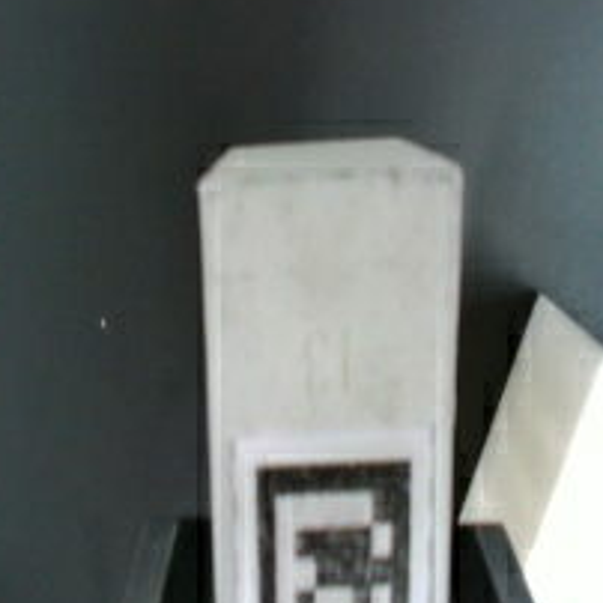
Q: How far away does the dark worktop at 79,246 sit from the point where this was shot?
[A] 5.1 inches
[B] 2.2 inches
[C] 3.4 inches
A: [A] 5.1 inches
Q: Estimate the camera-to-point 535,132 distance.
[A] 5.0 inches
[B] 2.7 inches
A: [A] 5.0 inches
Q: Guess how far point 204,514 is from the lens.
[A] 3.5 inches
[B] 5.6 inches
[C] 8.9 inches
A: [B] 5.6 inches
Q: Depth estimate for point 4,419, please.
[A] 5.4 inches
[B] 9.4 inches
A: [A] 5.4 inches
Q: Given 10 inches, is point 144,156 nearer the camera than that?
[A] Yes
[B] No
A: [A] Yes
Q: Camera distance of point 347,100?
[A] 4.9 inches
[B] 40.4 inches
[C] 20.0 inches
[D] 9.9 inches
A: [A] 4.9 inches
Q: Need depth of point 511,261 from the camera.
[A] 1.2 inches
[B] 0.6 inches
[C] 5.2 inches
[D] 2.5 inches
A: [C] 5.2 inches
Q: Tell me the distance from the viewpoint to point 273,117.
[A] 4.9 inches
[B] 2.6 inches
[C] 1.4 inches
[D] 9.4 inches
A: [A] 4.9 inches
